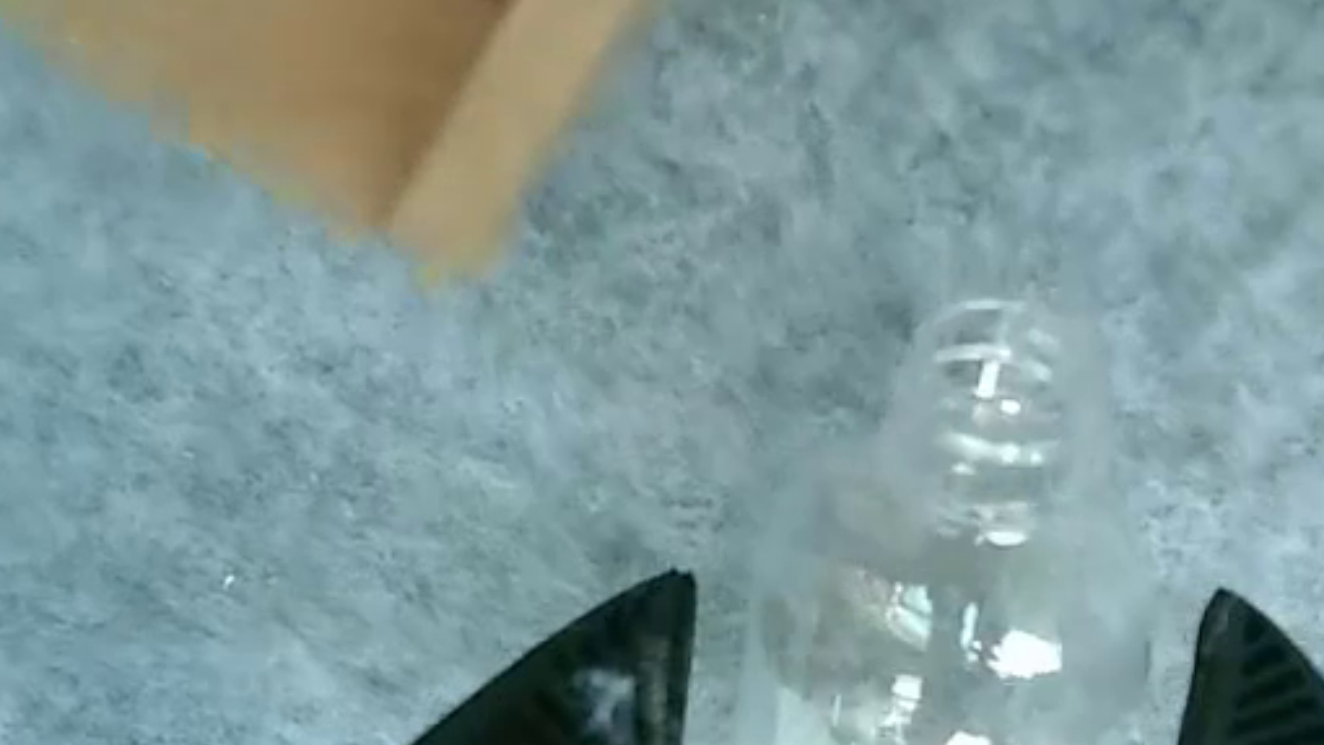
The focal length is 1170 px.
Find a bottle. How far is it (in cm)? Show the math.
Pixel: (954, 624)
Opposite edges: (748, 645), (1143, 684)
Size in pixels = sqrt((1143 - 748)**2 + (684 - 645)**2) = 397 px
Real size ~ 5.0 cm
Depth = focal length * real size / size in pixels = 1170 * 5.0 / 397 = 14.7 cm
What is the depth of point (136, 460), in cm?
16.3
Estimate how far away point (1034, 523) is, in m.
0.135
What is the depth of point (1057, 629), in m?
0.137
